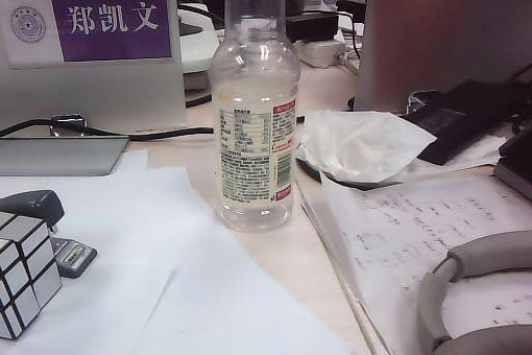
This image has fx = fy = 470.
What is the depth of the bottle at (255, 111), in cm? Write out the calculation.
True size ≈ 5.8 cm
Opposite edges: (215, 111), (295, 111)
Size in pixels = 295 - 215 = 80 px
Distance from the camera = focal length × true size / size in pixels = 470 × 5.8 / 80 = 34.1 cm
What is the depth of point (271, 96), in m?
0.328
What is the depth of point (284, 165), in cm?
36.3
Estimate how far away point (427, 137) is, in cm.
42.4
